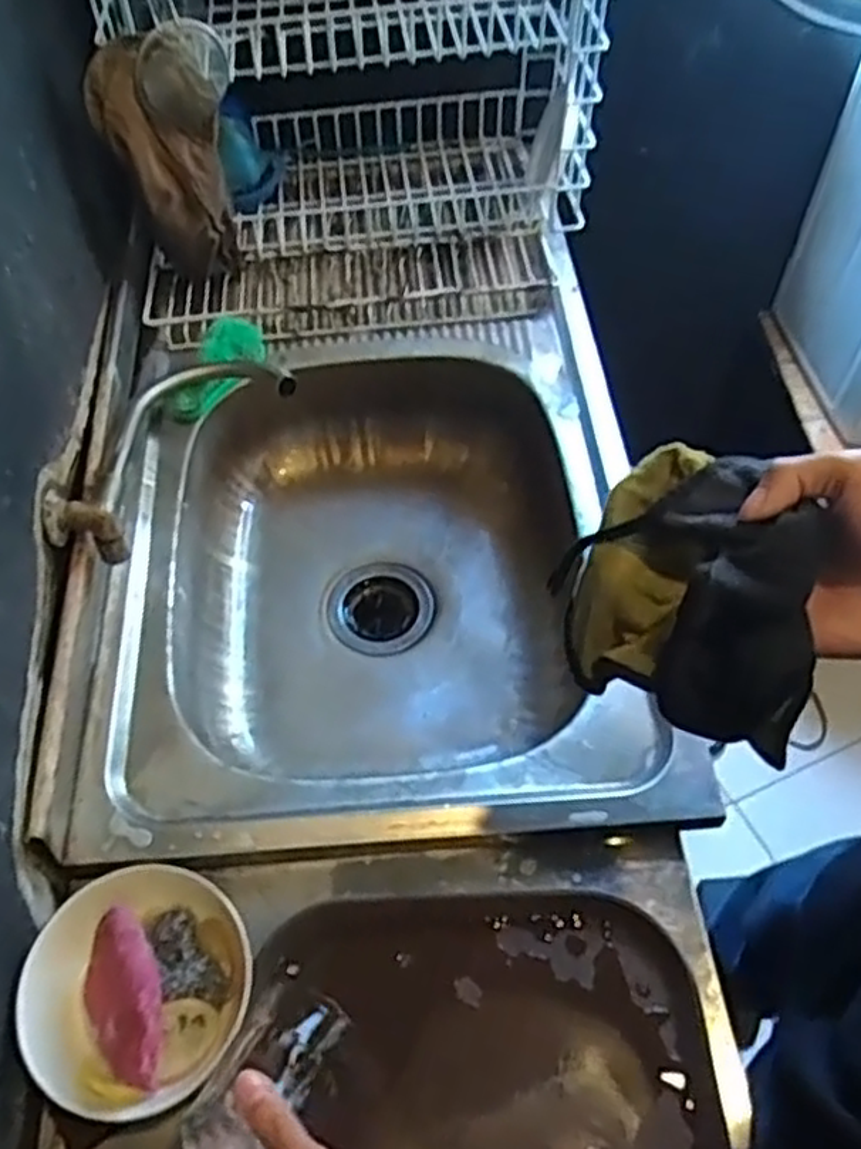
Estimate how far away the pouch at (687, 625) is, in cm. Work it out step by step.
Endpoints: (549, 577), (812, 686)
Real span ≈ 14.4 cm
Apparent span = √((812 - 549)² + (686 - 577)²) = 285 px
Focal length ≈ 900 px
Depth = focal length × real span / apparent span = 900 × 14.4 / 285 = 45.5 cm
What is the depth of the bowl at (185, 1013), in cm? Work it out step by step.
Endpoints: (133, 866), (133, 1123)
Real span ≈ 17.0 cm
Apparent span = 1123 - 866 = 257 px
Depth = focal length × real span / apparent span = 900 × 17.0 / 257 = 59.5 cm
